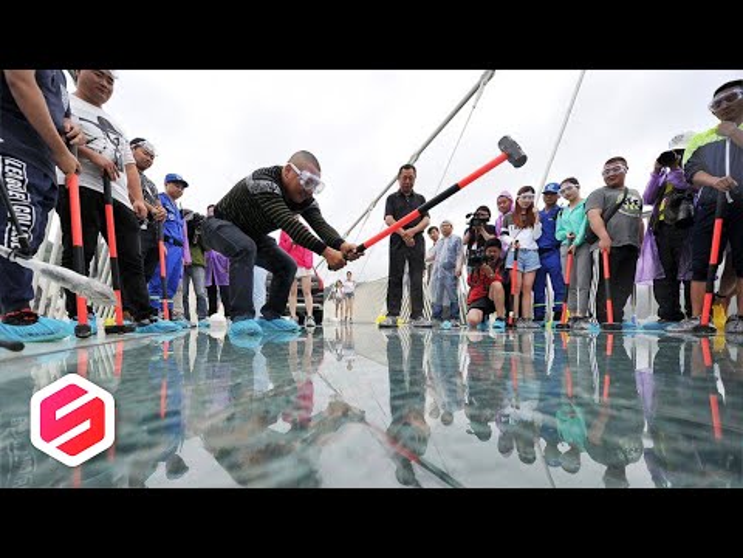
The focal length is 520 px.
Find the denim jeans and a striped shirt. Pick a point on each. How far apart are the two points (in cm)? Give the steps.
Denim jeans: pixel (246, 264), depth ≈ 326.5 cm
Striped shirt: pixel (274, 211), depth ≈ 315.4 cm
Gap in the image plane ≈ 37.2 cm
Depth gap = 326.5 - 315.4 = 11.1 cm
Total distance = sqrt(gap in the image plane^2 + depth gap^2) = sqrt(37.2^2 + 11.1^2) = 38.8 cm
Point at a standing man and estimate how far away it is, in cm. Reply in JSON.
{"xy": [92, 197], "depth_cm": 310.3}
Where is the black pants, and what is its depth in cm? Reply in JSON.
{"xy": [90, 244], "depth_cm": 317.4}
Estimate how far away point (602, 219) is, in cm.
424.3
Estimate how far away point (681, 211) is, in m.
3.781
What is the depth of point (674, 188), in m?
3.941
